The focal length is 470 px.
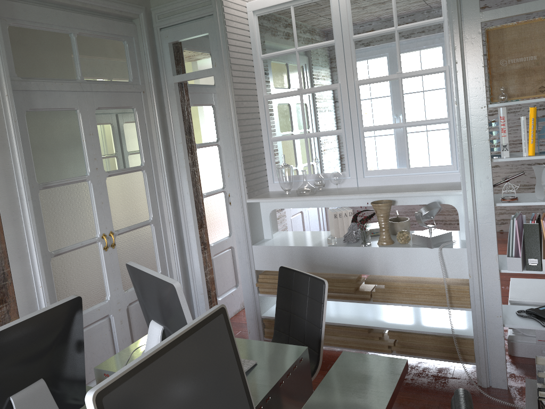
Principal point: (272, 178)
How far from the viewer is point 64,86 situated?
293cm

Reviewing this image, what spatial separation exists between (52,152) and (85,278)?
827 mm

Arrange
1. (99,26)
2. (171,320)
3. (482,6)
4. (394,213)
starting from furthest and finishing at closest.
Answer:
1. (394,213)
2. (482,6)
3. (99,26)
4. (171,320)

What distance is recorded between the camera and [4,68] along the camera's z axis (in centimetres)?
254

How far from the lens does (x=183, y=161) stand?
3.68 meters

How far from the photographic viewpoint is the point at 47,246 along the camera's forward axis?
2790 mm

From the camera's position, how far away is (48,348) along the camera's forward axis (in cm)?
149

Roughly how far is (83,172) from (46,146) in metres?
0.31

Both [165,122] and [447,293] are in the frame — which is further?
[165,122]

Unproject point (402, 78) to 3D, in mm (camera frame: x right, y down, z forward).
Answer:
(868, -668, 3145)

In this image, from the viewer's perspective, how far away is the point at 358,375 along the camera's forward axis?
1.78m

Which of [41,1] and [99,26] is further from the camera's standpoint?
[99,26]

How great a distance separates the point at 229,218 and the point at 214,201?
0.90 ft

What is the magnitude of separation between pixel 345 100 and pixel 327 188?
2.14ft

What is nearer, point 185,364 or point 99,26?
point 185,364

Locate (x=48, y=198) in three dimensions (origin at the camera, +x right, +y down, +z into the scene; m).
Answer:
(-1.34, 0.12, 2.82)

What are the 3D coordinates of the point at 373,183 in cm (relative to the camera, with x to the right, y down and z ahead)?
(71, 4, 334)

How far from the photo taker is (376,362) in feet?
6.12

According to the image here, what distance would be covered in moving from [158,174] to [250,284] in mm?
1096

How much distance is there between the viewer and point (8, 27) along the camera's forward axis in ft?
8.74

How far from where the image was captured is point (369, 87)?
328 cm

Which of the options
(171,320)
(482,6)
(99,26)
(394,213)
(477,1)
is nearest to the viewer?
(171,320)

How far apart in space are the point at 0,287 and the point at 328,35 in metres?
2.58
